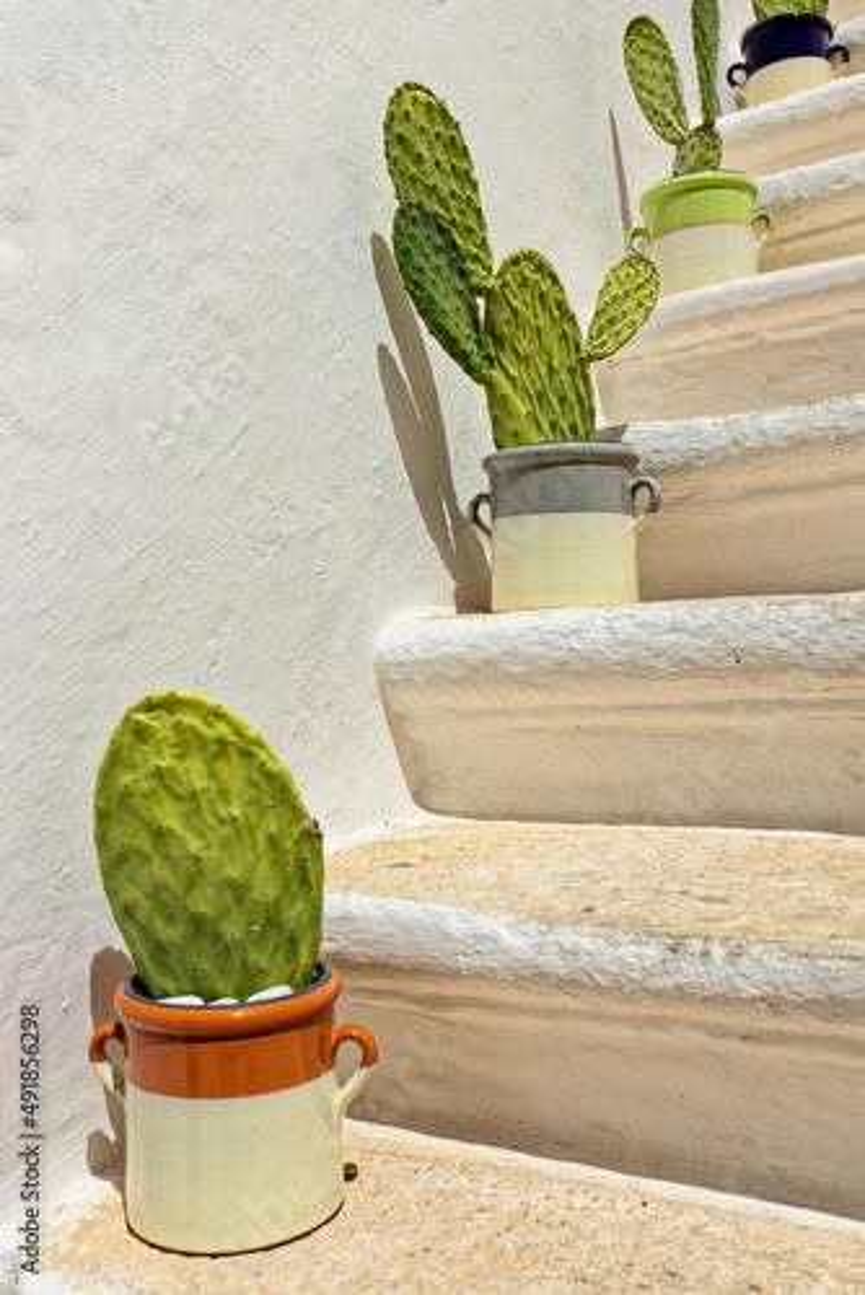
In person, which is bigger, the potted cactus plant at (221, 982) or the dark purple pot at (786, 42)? the potted cactus plant
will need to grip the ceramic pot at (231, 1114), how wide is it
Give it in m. 0.18 m
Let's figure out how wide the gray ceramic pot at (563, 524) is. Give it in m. 0.20 m
